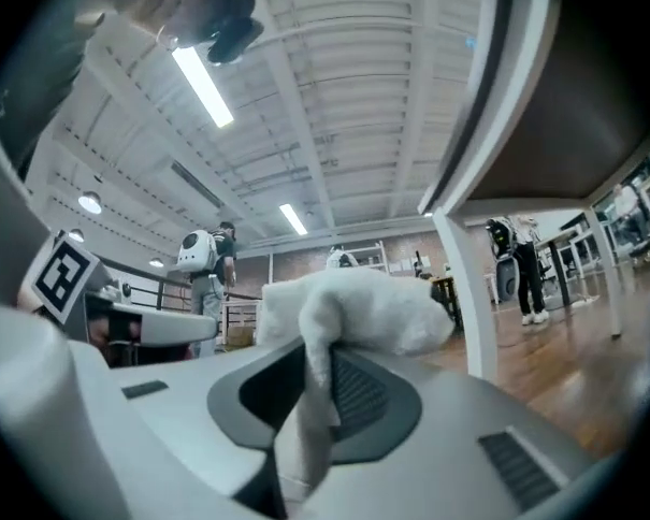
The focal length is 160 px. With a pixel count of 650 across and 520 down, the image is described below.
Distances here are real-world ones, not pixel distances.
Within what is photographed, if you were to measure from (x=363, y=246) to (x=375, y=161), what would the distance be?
239.0 centimetres

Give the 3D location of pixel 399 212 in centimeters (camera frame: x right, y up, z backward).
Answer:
(215.9, 137.9, -439.3)

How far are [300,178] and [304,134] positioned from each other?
4.013 feet

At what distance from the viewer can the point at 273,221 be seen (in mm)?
4461

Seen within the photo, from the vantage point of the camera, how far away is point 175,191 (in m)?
2.350

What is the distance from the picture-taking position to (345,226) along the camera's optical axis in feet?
14.133

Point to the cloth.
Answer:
[361,311]

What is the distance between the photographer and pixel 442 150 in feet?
8.151

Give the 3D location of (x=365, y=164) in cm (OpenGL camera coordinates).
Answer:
(81.6, 187.2, -288.4)

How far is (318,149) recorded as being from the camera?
97.87 inches

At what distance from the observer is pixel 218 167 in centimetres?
245.5

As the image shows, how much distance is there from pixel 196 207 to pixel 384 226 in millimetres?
4836

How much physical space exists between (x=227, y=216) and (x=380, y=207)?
13.827 ft

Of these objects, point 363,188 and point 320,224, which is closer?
point 363,188

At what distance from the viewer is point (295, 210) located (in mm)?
4071

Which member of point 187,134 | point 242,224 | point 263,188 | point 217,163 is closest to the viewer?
point 187,134

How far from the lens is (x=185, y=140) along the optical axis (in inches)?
68.93

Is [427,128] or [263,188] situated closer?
[427,128]
